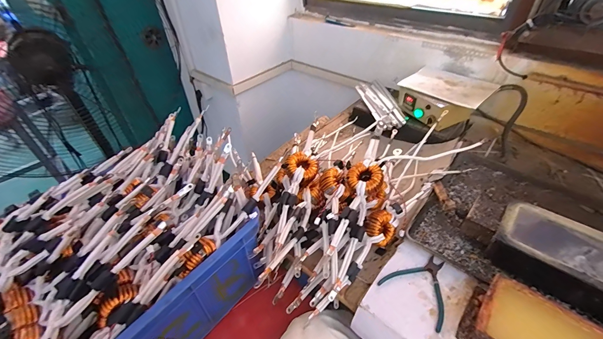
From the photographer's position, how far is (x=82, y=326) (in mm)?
474

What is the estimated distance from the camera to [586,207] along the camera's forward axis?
70.6 centimetres

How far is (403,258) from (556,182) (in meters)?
0.538

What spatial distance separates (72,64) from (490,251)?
1295mm

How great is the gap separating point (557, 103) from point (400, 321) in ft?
2.717

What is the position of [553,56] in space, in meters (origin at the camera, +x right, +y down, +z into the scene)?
(0.725, -0.325, 0.808)

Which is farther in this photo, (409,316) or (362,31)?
(362,31)

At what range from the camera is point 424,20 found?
3.449ft

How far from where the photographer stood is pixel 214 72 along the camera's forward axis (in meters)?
1.693

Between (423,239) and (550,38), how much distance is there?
69.6 cm

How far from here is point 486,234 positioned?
59.6 cm

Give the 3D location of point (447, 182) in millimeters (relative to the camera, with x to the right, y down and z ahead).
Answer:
(409, 36, 786)

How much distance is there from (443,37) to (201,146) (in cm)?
93.6

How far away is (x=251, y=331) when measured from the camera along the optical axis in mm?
613

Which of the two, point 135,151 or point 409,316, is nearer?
point 409,316

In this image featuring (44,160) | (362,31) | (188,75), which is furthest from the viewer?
(44,160)

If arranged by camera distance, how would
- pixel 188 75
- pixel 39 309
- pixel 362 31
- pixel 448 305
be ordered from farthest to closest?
1. pixel 188 75
2. pixel 362 31
3. pixel 448 305
4. pixel 39 309

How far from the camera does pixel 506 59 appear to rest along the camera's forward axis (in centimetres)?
89.2

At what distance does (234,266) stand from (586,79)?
105.5cm

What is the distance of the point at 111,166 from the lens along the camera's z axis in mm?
681

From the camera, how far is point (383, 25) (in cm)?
114.9

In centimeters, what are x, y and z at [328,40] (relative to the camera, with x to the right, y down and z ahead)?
(12.8, -60.4, 131.2)

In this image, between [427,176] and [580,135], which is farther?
[580,135]
